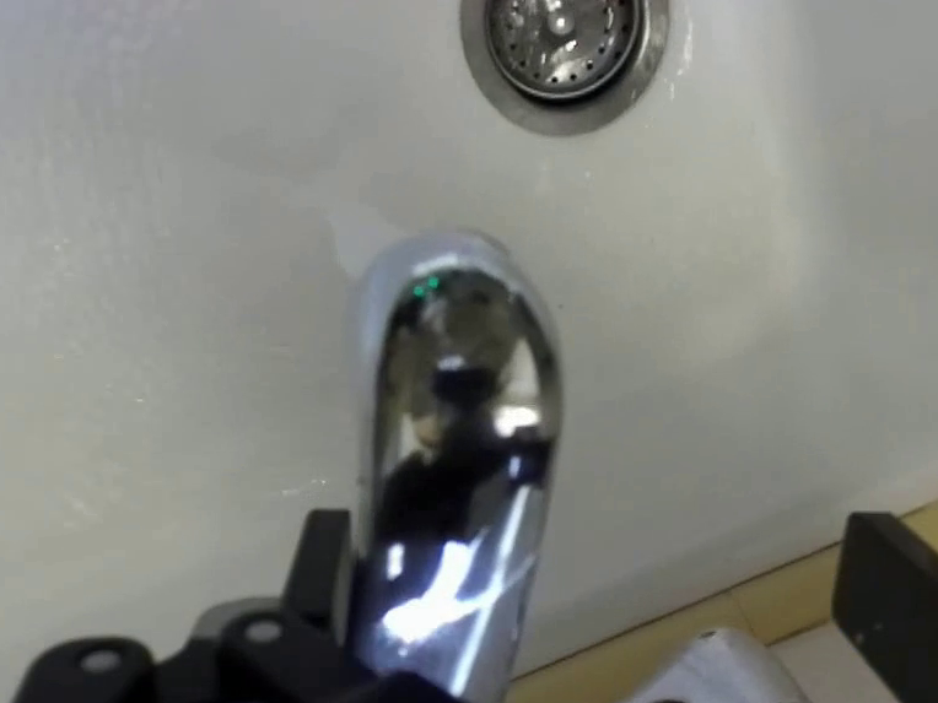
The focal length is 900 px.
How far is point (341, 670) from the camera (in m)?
0.10
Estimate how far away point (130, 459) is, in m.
0.49
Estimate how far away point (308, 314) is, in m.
0.49
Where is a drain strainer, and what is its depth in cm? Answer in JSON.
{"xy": [561, 41], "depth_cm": 46.9}
